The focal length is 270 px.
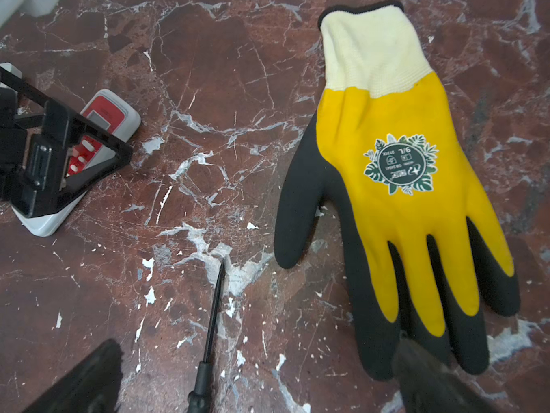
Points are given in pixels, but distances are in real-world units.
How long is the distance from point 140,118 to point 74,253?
12.9cm

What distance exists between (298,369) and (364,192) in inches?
4.64

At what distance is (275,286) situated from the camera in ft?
0.664

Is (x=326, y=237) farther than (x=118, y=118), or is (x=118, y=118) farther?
(x=118, y=118)

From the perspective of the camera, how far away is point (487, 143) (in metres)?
0.207

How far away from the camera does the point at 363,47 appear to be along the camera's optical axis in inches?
7.82

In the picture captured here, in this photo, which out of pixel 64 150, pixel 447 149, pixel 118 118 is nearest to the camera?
pixel 64 150

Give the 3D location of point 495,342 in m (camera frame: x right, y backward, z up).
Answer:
(0.132, -0.179, -0.076)

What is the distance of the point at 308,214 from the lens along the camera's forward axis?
190mm

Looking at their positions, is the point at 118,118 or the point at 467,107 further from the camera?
the point at 118,118

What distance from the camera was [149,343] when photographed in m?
0.204

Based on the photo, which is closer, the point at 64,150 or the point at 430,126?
the point at 64,150

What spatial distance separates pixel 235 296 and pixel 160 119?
6.52 inches

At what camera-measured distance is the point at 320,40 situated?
9.66 inches

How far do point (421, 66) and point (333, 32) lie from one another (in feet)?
0.226

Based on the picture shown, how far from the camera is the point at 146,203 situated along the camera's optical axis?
9.06 inches

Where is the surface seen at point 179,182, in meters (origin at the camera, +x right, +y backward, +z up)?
(-0.083, -0.231, 0.020)

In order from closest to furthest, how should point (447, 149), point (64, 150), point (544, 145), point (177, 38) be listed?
1. point (64, 150)
2. point (447, 149)
3. point (544, 145)
4. point (177, 38)

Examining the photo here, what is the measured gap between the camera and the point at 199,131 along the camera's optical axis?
0.240 metres

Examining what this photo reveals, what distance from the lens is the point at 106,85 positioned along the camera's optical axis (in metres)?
0.267

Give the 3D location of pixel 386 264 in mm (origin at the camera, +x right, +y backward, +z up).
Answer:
(63, -166, -31)

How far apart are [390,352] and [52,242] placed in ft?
0.906

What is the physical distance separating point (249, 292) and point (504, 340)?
6.29 inches
